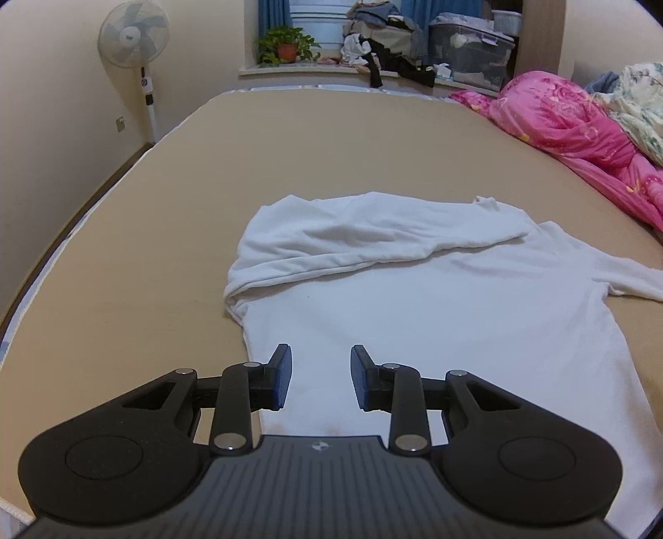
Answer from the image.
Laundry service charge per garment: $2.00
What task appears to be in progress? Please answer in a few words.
Folding a white garment.
Report the depth difference of the bed near column 331, row 140 with respect to the white shirt near column 435, row 307.
16.1in
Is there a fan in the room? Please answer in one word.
Yes
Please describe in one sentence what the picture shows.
A black two-fingered gripper is positioned over a white long-sleeved garment on a broad tan surface, with a fan, a window sill holding various items, and a pink blanket in the background.
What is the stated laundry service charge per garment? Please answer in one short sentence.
The stated charge is $2.00 per garment.
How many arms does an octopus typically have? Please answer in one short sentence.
An octopus typically has eight arms.
need distance the white shirt near column 435, row 307 to the potted plant near column 286, row 45
93.8in
